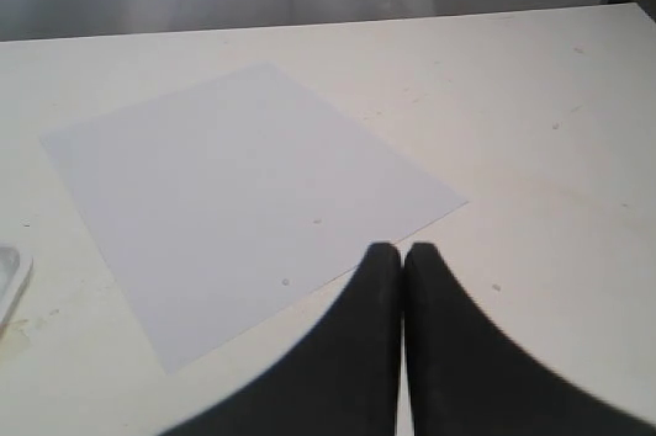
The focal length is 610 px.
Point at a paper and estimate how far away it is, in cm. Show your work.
Pixel: (228, 193)
Edge pixels: (103, 257), (351, 121)
Apparent size = √((351 - 103)² + (257 - 121)²) = 283 px
Real size ≈ 20.7 cm
Depth = focal length × real size / apparent size = 610 × 20.7 / 283 = 44.6 cm
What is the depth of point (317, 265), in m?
0.36
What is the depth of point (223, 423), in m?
0.06
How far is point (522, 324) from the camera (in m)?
0.32
